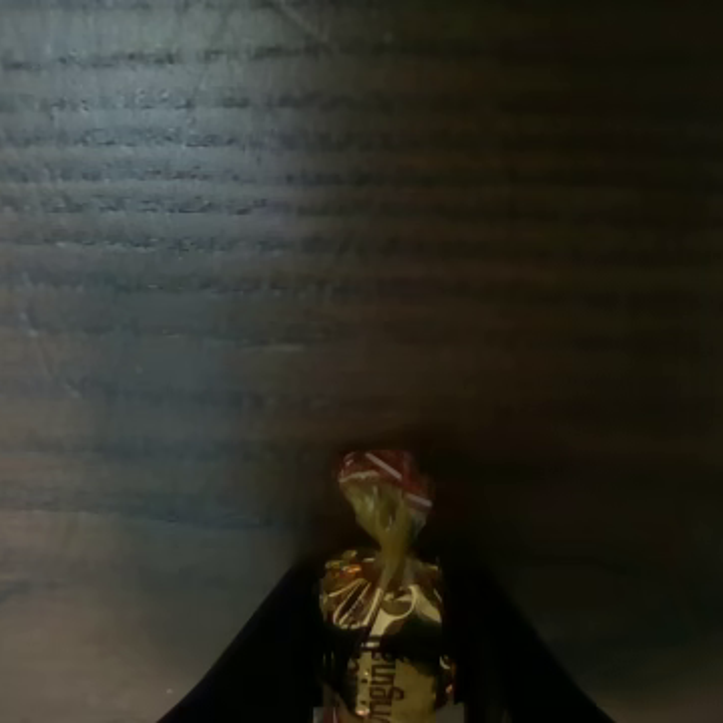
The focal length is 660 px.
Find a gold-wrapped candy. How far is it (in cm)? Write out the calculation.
Pixel: (388, 665)
Edge pixels: (319, 590), (441, 584)
Size in the image = √((441 - 319)² + (590 - 584)²) = 122 px
Real size ≈ 1.6 cm
Distance = focal length × real size / size in the image = 660 × 1.6 / 122 = 8.7 cm
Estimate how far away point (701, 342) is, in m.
0.080
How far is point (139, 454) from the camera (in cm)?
8.7
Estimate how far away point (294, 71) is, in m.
0.069
